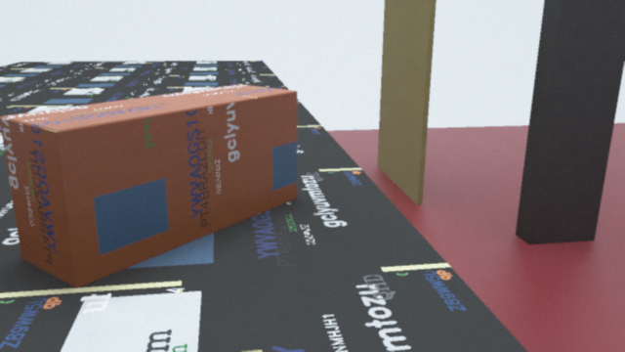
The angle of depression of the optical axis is 17°.
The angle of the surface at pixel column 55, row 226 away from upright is 0°.
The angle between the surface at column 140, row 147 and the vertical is 0°.
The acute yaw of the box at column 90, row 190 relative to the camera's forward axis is 37°.
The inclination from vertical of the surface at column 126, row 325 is 90°.
